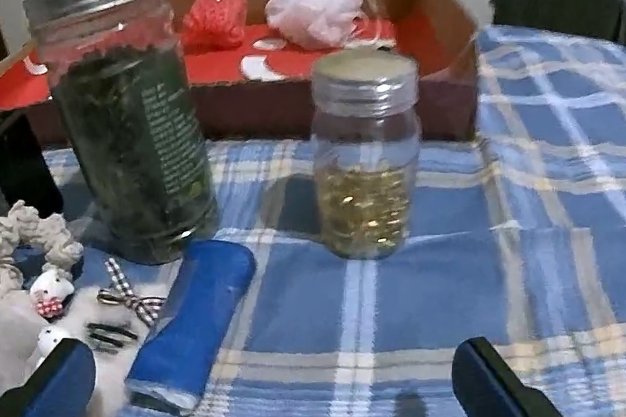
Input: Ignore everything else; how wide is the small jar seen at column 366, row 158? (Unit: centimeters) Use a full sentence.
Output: Side to side, the width of the small jar seen at column 366, row 158 is about 4.1 cm.
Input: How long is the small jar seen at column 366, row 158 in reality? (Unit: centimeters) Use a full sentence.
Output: The overall length of the small jar seen at column 366, row 158 works out to 8.7 cm.
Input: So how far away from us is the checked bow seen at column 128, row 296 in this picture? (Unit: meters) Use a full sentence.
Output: In this image, the depth of the checked bow seen at column 128, row 296 is roughly 0.164 m.
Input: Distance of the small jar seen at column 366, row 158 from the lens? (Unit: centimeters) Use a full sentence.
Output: The small jar seen at column 366, row 158 has a depth from the camera of 15.8 cm.
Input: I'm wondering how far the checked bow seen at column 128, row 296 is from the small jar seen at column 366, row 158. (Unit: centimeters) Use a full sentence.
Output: Between the small jar seen at column 366, row 158 and the checked bow seen at column 128, row 296, the distance is 10.6 cm.
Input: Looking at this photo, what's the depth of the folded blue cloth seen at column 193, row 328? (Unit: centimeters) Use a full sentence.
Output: The depth of the folded blue cloth seen at column 193, row 328 is 14.3 cm.
